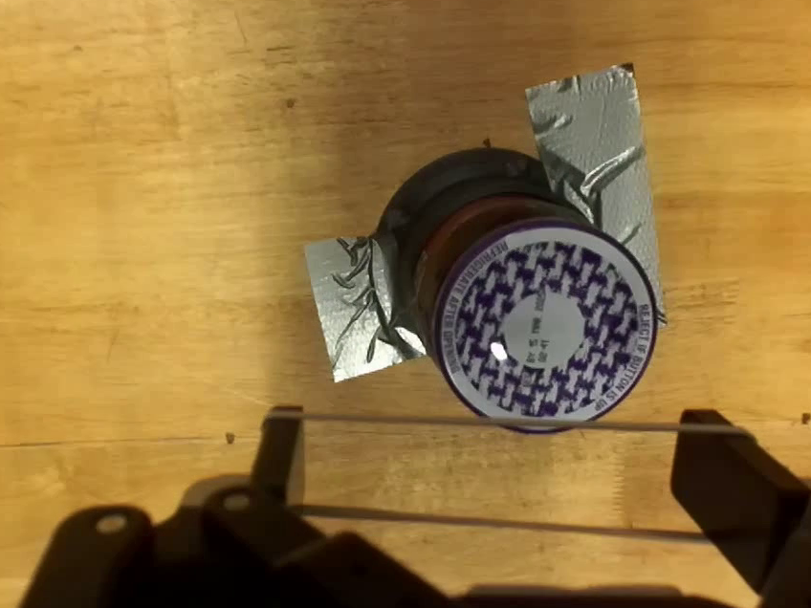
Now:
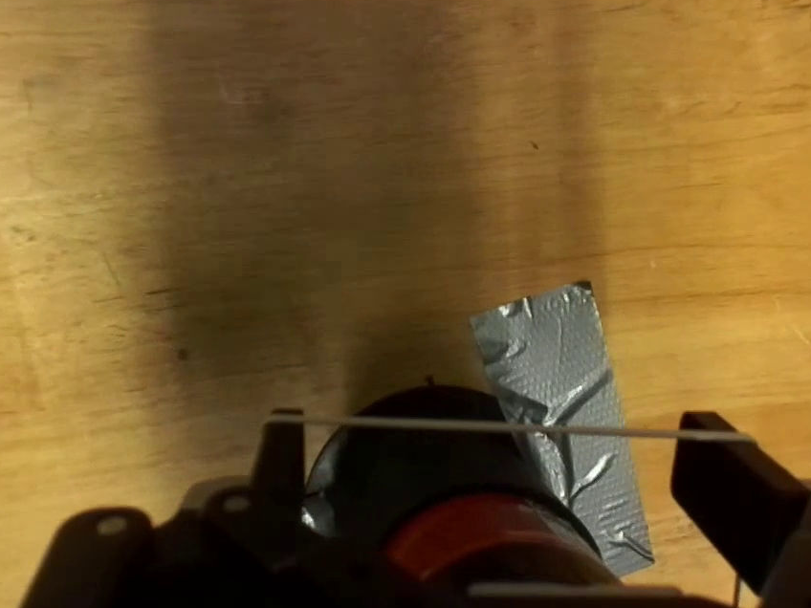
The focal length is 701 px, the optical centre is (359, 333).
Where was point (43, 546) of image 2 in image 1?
[173, 253]
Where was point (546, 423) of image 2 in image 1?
[582, 189]
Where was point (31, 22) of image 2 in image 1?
out of view
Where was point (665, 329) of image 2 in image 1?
[697, 114]
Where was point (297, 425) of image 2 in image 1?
on the gripper
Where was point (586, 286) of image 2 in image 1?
[630, 69]
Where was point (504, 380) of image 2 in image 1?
[550, 147]
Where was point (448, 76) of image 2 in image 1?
out of view
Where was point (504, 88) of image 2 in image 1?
out of view
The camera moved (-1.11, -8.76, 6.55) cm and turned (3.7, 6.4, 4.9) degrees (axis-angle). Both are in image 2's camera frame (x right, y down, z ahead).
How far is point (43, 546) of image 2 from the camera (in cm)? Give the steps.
Match in image 1: (173, 253)
Lens distortion: small
With the camera's turn undone = (173, 253) rotated by (-3.7, -6.4, -4.9) degrees = (83, 317)
Disparity in y = 317 - 546 = -229 px
Pixels from centre = 317 - 333 = -16 px
Depth = (focal length × move down - pixels from centre × move ahead) / disparity = (701 × (-8.76) - (-16) × 6.55) / (-229) = (-6140.76 - (-104.8)) / (-229) = -6035.96 / (-229) = 26.4 cm
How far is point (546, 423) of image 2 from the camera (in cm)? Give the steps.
Match in image 1: (582, 189)
Lens distortion: small
With the camera's turn undone = (582, 189) rotated by (-3.7, -6.4, -4.9) degrees = (486, 224)
Disparity in y = 224 - 423 = -199 px
Pixels from centre = 224 - 333 = -109 px
Depth = (focal length × move down - pixels from centre × move ahead) / disparity = (701 × (-8.76) - (-109) × 6.55) / (-199) = (-6140.76 - (-713.95)) / (-199) = -5426.81 / (-199) = 27.3 cm
